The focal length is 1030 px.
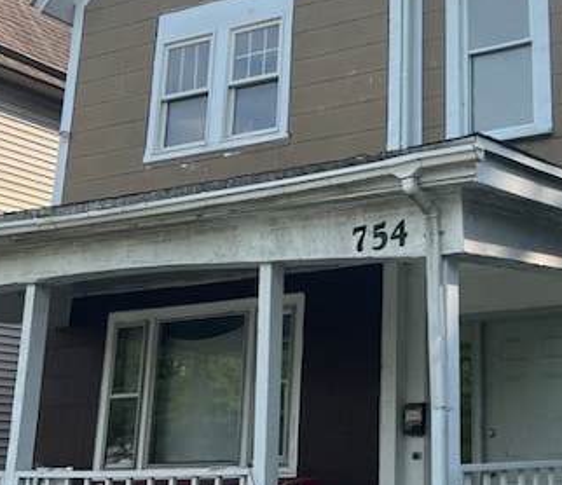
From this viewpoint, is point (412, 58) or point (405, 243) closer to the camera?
point (405, 243)

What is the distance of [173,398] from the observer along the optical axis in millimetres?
9455

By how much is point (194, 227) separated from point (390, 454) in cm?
235

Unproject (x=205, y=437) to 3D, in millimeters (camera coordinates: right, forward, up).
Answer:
(-646, 9204, -1673)

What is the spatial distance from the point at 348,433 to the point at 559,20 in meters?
3.57

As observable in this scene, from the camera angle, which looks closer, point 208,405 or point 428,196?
point 428,196

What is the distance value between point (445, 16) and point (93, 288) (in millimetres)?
4105

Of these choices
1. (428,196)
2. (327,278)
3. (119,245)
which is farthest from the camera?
(327,278)

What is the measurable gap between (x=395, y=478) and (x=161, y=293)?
9.78ft

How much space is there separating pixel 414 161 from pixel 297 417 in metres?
3.37

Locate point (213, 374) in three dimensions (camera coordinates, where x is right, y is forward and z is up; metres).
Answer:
(-0.58, 9.28, -1.15)

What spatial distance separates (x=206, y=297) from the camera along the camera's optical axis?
9320mm

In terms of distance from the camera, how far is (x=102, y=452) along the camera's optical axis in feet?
31.4

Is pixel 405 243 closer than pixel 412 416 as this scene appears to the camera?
Yes

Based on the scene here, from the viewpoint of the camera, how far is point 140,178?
964 cm

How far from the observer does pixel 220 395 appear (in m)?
9.19

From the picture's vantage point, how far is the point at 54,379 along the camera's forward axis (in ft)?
33.2

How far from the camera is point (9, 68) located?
14318mm

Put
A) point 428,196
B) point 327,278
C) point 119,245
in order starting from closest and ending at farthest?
point 428,196, point 119,245, point 327,278

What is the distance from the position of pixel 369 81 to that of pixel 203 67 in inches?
73.7

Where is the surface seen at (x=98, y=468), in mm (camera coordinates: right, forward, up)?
(-1602, 9532, -1988)

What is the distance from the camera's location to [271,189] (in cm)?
635

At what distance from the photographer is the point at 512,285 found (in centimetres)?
761
